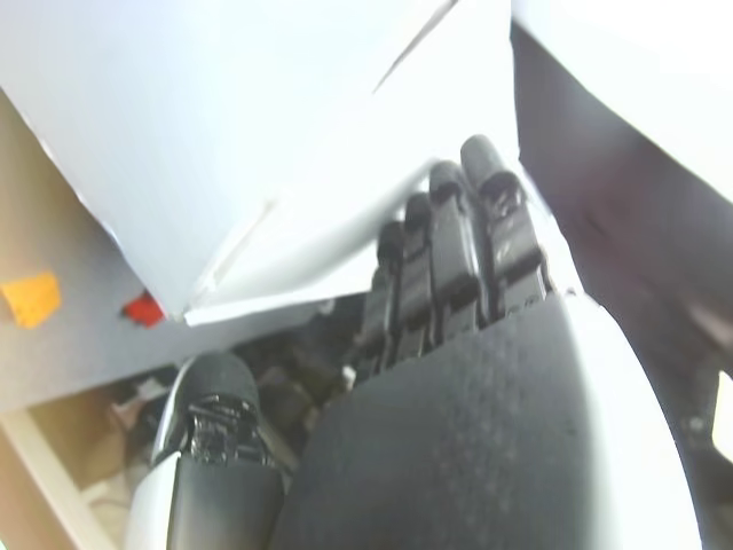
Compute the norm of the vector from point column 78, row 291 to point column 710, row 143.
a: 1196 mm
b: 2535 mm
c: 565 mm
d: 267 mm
c
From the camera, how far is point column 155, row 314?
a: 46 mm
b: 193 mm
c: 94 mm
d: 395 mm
d
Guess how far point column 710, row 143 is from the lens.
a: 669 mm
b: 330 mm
b
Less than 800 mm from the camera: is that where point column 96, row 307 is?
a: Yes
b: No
a
